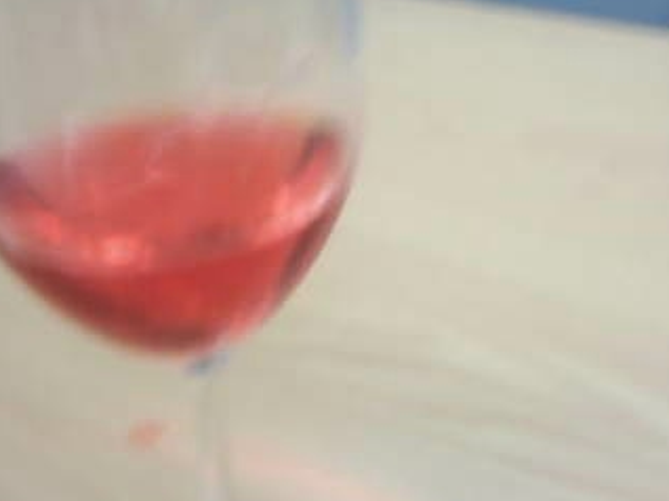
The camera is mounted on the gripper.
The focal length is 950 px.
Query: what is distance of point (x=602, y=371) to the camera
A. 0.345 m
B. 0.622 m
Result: A
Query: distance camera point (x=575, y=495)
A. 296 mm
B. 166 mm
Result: A
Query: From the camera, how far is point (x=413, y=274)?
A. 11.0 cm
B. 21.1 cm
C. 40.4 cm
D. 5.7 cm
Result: C
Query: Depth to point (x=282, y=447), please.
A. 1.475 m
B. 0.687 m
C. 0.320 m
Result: C
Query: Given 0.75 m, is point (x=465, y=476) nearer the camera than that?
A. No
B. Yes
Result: B
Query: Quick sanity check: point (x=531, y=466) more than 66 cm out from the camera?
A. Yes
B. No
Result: B
